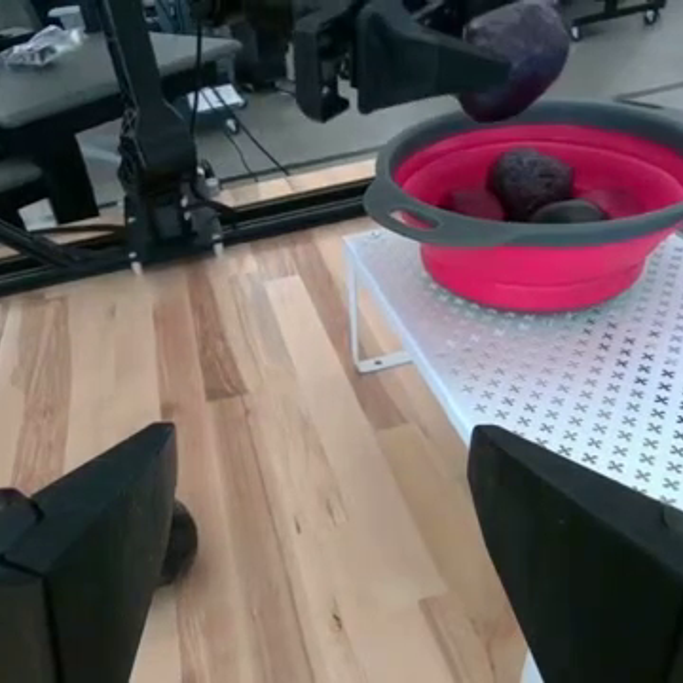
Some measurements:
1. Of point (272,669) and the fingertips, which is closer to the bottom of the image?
point (272,669)
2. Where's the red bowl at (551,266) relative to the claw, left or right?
right
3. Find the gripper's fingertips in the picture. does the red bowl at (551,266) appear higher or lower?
higher
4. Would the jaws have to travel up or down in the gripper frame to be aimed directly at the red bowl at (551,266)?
down
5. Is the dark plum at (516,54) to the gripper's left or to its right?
right
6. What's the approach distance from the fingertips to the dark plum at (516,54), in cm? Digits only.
26.9
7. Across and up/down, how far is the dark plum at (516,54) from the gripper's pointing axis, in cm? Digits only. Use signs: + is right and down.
(12.4, -8.6)
